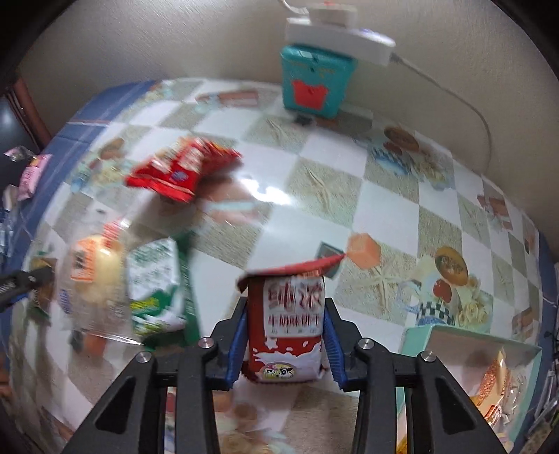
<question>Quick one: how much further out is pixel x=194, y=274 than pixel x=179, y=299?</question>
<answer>by 3.2 centimetres</answer>
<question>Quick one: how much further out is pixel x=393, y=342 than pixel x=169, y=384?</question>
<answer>by 7.5 centimetres</answer>
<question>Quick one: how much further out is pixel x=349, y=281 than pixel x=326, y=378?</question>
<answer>by 2.8 centimetres</answer>
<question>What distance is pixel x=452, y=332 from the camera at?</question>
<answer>Around 11.6 centimetres.</answer>
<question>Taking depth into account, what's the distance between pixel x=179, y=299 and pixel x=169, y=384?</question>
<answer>Around 6.2 centimetres, point to point.</answer>
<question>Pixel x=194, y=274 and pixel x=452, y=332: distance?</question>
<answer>Somewhere around 20.2 centimetres.</answer>
